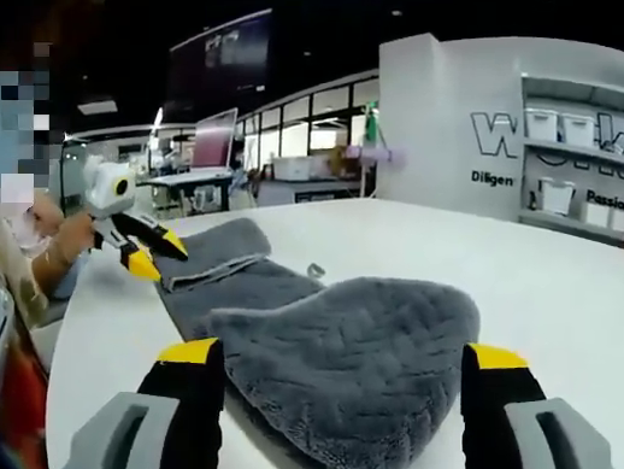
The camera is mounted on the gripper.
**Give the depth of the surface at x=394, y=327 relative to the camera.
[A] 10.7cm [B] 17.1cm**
[B]

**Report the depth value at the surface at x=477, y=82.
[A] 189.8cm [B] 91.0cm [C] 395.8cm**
[A]

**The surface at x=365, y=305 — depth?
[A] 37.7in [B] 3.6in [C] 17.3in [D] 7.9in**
[D]

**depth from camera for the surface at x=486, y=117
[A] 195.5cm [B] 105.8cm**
[A]

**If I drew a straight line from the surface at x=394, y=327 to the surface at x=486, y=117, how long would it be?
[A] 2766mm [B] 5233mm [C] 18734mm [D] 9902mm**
[A]

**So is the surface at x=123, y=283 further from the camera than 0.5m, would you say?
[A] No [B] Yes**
[A]

